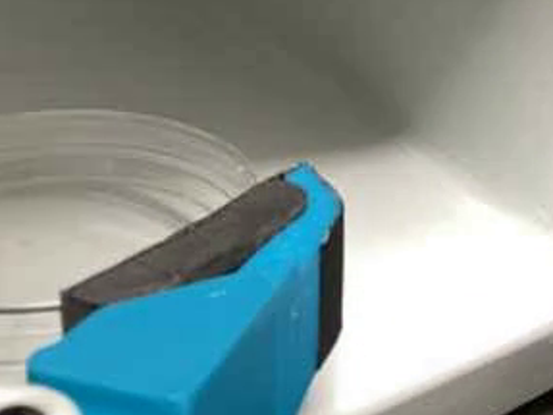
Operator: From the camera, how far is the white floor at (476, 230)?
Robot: Approx. 32.1 centimeters
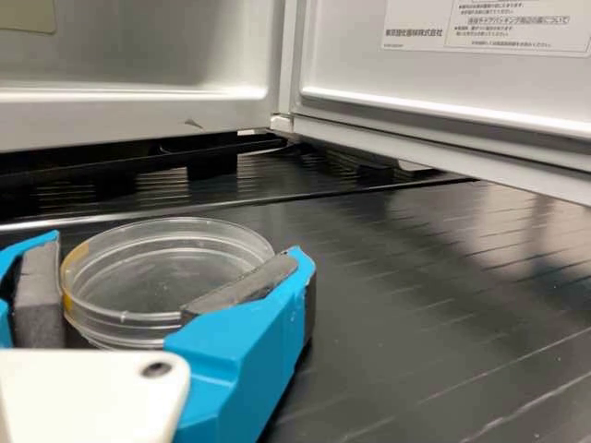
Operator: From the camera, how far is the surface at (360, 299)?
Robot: Approx. 20.9 centimeters
